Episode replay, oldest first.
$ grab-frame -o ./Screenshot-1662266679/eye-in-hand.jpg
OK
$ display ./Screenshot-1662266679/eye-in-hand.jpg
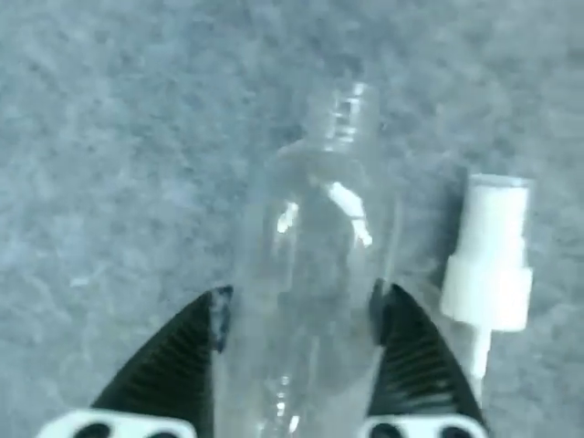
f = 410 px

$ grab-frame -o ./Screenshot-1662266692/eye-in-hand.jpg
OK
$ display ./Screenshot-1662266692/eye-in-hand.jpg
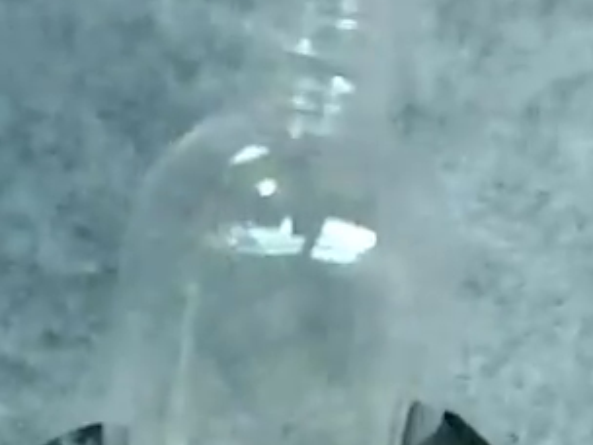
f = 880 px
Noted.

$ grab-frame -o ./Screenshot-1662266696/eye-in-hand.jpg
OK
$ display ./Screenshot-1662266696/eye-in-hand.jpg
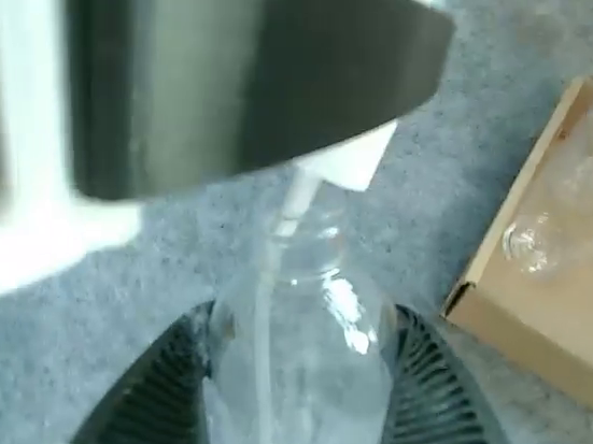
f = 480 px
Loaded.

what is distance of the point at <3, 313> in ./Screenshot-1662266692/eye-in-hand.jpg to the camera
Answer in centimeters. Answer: 12.9 centimetres, roughly.
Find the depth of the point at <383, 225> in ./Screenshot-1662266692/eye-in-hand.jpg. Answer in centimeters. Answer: About 11.9 centimetres.
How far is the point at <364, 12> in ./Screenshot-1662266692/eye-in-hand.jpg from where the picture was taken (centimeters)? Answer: The point at <364, 12> in ./Screenshot-1662266692/eye-in-hand.jpg sits about 12.0 centimetres away.
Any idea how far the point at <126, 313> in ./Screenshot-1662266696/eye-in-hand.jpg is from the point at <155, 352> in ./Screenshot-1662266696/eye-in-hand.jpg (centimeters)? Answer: About 15.3 centimetres apart.
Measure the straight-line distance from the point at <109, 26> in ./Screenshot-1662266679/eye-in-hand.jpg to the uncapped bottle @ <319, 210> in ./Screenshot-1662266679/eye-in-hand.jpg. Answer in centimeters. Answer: roughly 8.5 centimetres
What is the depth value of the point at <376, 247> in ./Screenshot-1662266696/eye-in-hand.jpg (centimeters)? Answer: Roughly 25.5 centimetres.
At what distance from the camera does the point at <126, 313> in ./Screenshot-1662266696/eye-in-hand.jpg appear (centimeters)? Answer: 23.8 centimetres from the camera.
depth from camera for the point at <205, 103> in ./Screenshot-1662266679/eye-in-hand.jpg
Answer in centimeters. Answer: 12.7 centimetres.
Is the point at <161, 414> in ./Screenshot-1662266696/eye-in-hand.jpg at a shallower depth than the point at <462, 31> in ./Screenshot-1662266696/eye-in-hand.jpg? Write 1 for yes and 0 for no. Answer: 1
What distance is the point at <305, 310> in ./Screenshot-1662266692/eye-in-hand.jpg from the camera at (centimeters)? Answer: The depth is 12.0 centimetres.
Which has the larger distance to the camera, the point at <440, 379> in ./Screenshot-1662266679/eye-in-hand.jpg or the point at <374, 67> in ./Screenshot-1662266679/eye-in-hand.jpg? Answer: Looks like the point at <374, 67> in ./Screenshot-1662266679/eye-in-hand.jpg.
